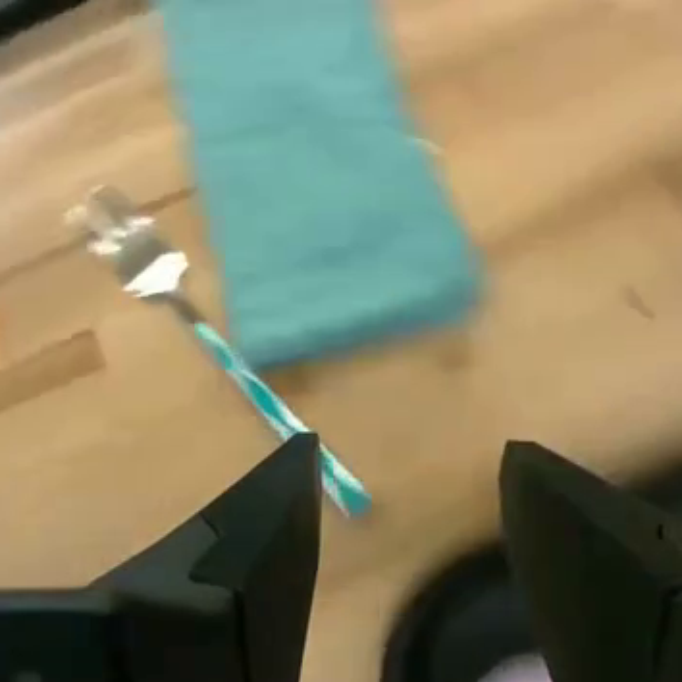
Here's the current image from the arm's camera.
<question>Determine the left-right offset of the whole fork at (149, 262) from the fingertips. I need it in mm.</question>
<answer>Roughly 119 mm left.</answer>
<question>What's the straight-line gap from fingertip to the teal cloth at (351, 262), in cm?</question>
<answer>It's 22.1 cm.</answer>
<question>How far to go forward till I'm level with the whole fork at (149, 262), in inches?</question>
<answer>Estimated 9.1 in.</answer>
